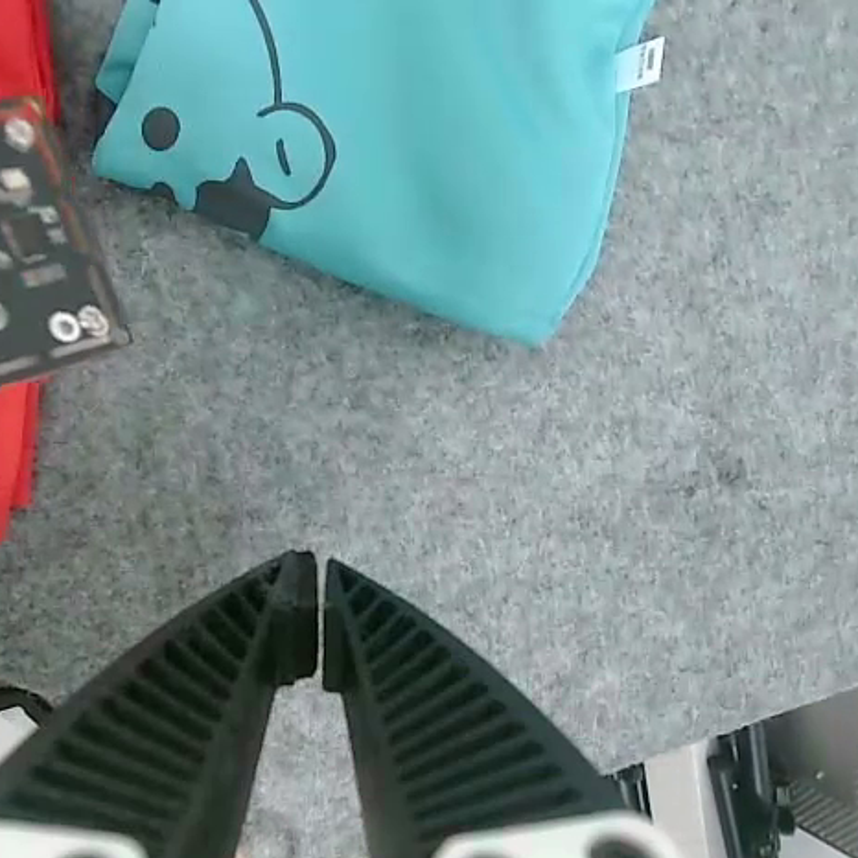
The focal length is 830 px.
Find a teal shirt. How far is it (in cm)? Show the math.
Pixel: (394, 131)
Opposite edges: (96, 173), (617, 173)
Size in the image = 617 - 96 = 521 px
Real size ≈ 15.2 cm
Distance from the camera = focal length · real size / size in the image = 830 · 15.2 / 521 = 24.2 cm
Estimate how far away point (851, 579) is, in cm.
33.1
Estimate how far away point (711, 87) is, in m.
0.297
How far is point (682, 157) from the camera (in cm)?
29.6
